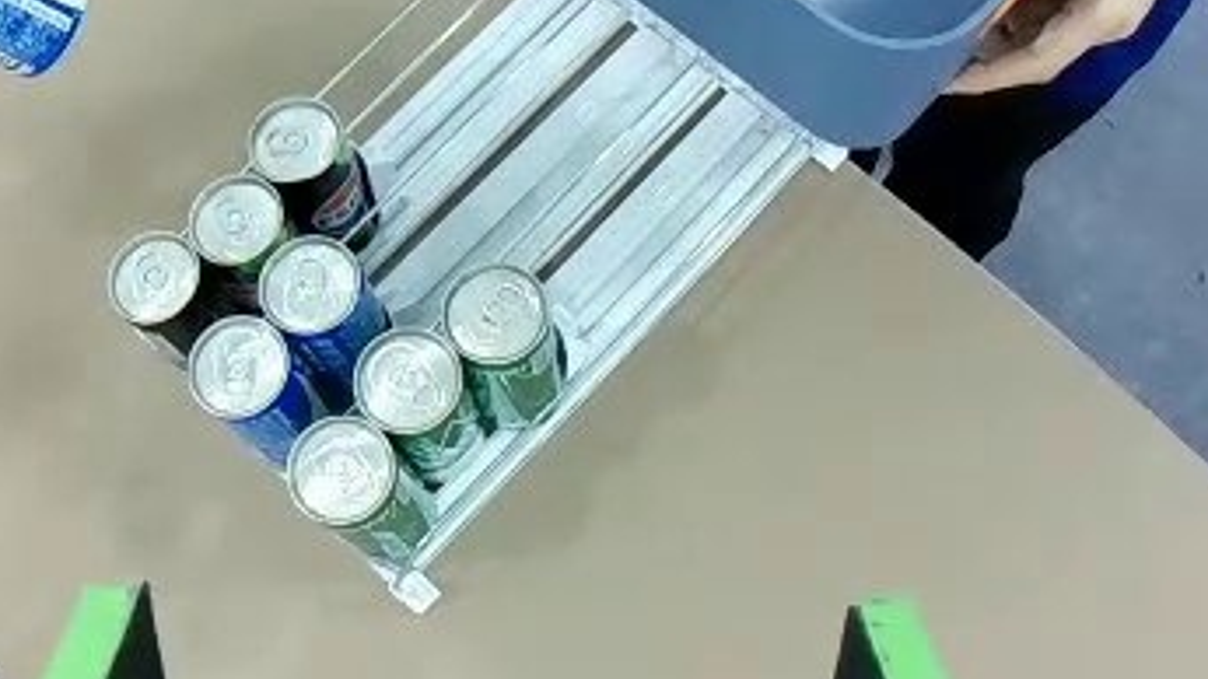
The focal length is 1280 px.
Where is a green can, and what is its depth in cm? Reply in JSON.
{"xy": [498, 320], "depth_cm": 60.2}
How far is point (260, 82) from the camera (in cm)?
83.1
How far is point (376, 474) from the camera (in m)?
0.581
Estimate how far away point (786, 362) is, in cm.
71.7
